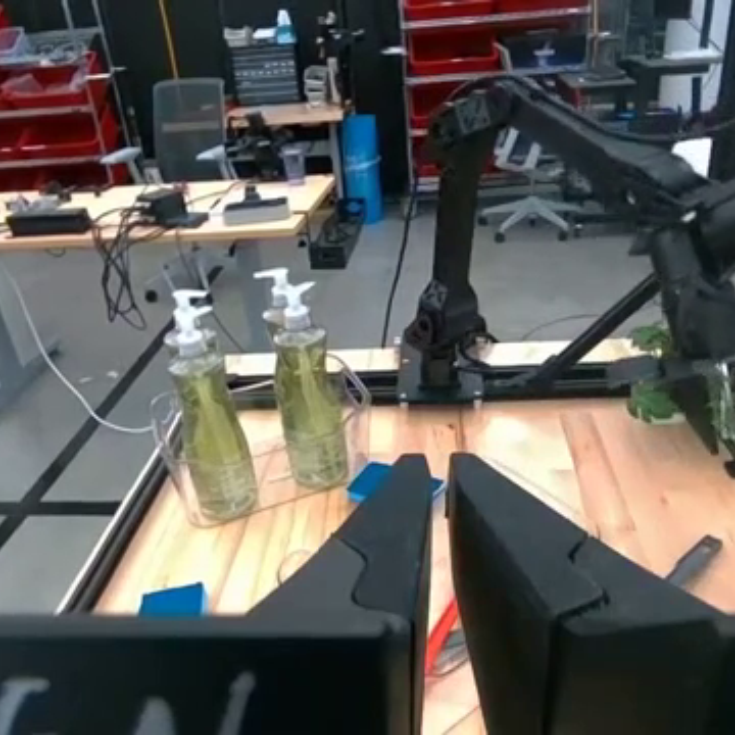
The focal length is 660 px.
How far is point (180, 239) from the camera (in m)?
2.110
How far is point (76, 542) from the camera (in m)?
2.016
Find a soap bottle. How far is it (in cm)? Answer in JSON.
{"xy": [309, 407], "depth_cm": 79.1}
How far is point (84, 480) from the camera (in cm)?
228.8
